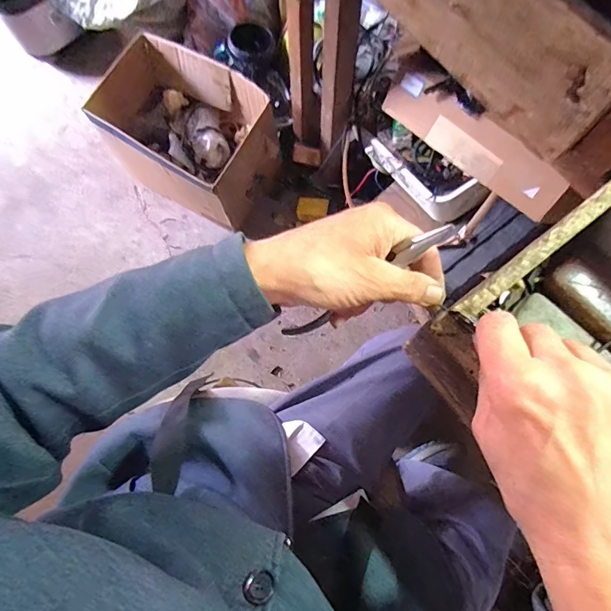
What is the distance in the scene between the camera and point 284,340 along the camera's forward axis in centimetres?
102.8

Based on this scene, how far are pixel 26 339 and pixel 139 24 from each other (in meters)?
1.087

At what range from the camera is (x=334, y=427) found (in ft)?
1.542

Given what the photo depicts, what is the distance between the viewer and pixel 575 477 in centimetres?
19.4

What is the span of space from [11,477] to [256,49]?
1106mm

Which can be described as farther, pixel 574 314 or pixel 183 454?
pixel 183 454

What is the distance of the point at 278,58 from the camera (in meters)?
1.081

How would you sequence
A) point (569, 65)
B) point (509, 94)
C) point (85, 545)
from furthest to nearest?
point (509, 94) > point (569, 65) > point (85, 545)

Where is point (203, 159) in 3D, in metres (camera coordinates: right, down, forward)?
(-0.252, -0.361, 1.031)

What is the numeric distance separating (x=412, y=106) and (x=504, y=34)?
0.361 meters

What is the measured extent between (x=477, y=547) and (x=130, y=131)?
3.586 feet

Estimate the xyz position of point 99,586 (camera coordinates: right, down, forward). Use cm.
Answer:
(-10.3, 14.1, 20.9)

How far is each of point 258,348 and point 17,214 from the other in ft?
2.493

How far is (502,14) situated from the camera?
0.386m

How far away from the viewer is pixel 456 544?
460 millimetres

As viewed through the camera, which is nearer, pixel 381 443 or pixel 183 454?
pixel 183 454

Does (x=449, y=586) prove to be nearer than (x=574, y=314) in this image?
No

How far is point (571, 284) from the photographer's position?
0.363 metres

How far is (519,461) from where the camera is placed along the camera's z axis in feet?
0.686

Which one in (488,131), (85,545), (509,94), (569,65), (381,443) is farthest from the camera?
(488,131)

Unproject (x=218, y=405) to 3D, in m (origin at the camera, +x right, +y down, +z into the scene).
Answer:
(-0.104, 0.119, 0.496)

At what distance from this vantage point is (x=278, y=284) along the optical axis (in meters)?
0.264

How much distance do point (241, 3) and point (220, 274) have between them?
3.614 ft
